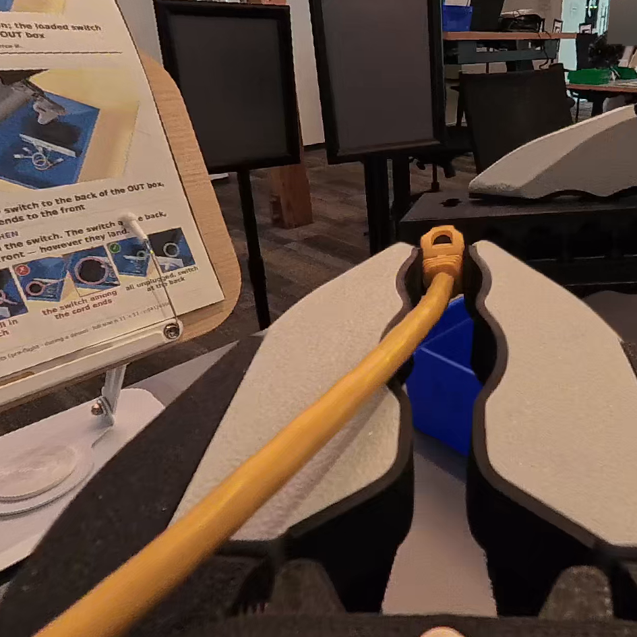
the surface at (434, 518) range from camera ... 17 inches
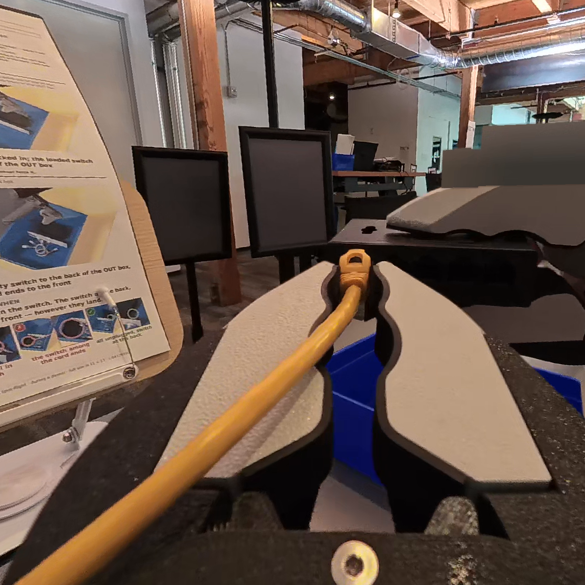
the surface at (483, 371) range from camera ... 3 inches
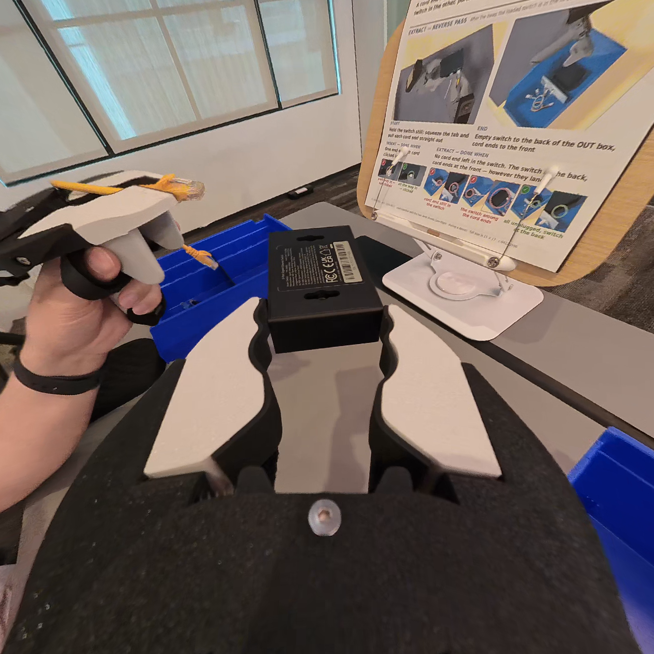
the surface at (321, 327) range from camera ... 5 inches
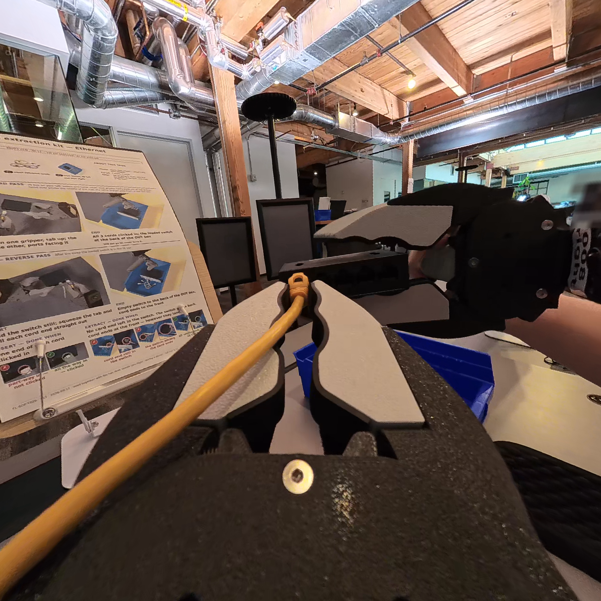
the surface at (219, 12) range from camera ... 95 inches
